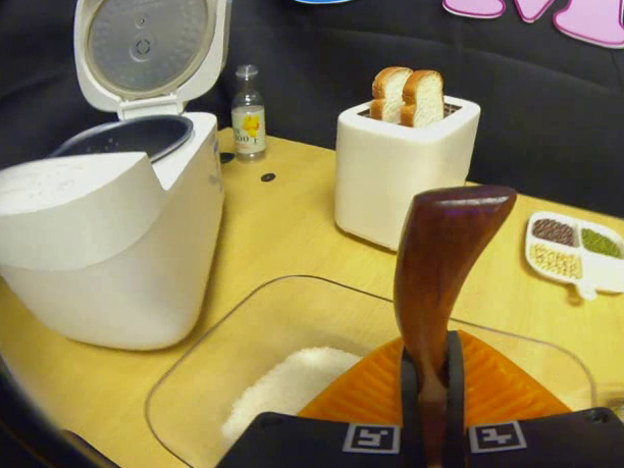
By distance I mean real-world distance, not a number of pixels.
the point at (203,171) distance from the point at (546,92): 571 millimetres
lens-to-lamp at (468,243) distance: Not in the image
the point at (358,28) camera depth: 532 millimetres
